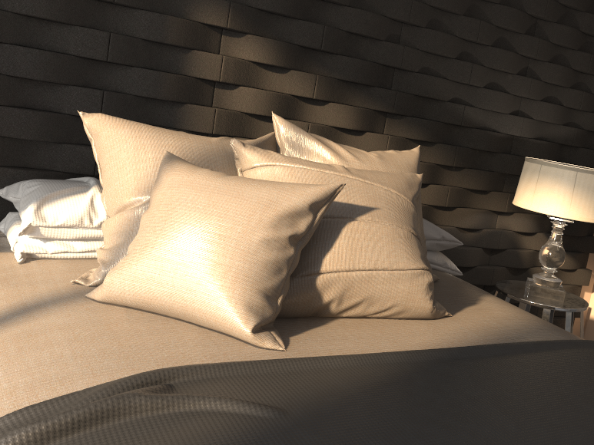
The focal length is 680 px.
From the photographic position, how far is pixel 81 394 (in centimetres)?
123

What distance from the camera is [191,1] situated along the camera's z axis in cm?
252

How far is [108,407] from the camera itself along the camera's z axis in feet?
3.79

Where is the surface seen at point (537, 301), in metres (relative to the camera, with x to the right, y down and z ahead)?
(1.09, 0.36, 2.97)

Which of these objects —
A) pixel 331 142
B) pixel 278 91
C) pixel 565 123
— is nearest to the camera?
pixel 331 142

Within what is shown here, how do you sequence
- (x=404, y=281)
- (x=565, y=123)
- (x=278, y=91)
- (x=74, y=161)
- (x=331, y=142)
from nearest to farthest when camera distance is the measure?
(x=404, y=281), (x=331, y=142), (x=74, y=161), (x=278, y=91), (x=565, y=123)

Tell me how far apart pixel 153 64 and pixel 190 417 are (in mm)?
1645

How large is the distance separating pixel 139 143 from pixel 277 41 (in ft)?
2.95

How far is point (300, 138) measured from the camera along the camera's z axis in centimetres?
225

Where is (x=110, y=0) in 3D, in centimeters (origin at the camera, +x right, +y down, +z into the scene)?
(-62, -75, 238)

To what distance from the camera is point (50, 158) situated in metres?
2.44

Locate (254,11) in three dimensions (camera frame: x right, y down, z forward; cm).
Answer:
(-16, -81, 261)

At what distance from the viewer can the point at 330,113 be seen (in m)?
2.85

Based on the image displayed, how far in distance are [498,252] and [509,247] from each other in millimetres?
66

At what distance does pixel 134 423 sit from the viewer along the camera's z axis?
1155 mm

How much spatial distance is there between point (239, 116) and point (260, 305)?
1.27 metres

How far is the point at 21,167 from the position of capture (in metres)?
2.42

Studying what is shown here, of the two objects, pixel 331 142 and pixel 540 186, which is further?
pixel 540 186

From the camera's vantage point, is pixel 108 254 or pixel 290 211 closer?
pixel 290 211

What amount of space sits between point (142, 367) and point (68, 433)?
0.29 meters

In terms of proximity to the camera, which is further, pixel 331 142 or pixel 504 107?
pixel 504 107

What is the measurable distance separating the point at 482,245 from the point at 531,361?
71.1 inches

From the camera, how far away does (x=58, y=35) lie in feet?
7.76
